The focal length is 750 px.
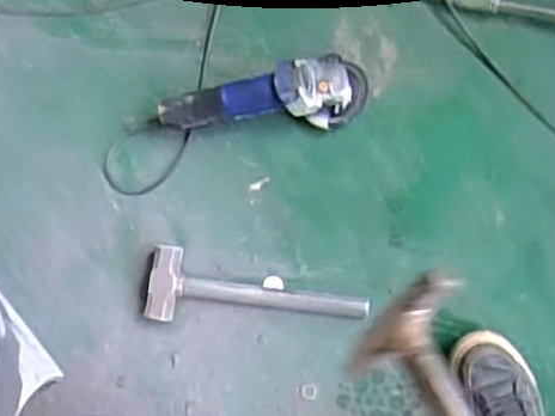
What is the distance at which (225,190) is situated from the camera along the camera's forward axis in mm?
1111

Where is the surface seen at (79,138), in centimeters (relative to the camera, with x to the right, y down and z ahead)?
(-30.5, -10.8, 115.2)

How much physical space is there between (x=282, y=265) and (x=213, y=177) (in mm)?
166

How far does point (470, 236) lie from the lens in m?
1.063

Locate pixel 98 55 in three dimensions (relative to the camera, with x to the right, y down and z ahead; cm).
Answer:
(-27.5, -23.4, 115.0)

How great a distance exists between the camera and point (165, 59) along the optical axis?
3.708 ft

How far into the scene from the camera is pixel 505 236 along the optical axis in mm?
1051

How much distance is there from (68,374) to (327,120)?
21.41 inches

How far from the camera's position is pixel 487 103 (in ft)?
3.397

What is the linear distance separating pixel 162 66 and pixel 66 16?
179mm

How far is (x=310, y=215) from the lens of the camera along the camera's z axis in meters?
1.091

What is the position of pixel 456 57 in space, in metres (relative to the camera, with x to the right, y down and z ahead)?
(0.247, -0.208, 1.043)

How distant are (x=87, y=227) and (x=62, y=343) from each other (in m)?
0.179

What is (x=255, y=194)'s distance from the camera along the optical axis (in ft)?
3.629

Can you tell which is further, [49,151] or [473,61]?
[49,151]

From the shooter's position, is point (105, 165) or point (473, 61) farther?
point (105, 165)

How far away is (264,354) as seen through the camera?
3.596ft

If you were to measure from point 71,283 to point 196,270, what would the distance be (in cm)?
19.7

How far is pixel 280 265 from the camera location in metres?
1.099

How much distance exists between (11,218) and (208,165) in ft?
1.064
